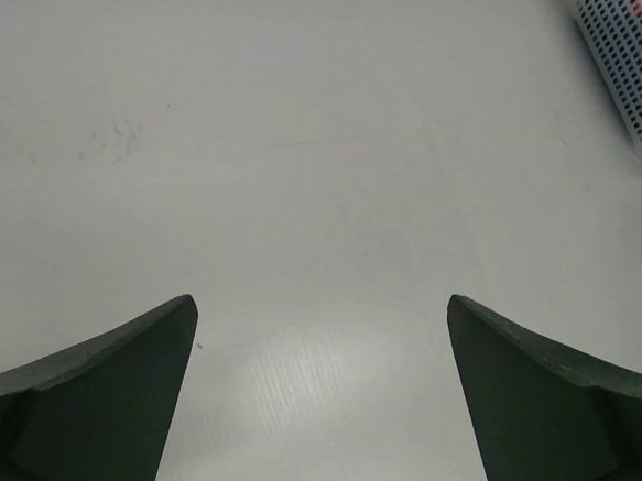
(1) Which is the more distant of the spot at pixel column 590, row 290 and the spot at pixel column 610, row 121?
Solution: spot at pixel column 610, row 121
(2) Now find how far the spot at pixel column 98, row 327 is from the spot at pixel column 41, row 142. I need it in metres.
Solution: 0.16
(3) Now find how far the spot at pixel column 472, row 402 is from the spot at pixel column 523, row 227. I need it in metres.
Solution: 0.43
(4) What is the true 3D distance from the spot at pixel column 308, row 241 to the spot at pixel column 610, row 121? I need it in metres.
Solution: 0.51
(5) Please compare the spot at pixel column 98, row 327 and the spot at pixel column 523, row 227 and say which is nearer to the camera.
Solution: spot at pixel column 98, row 327
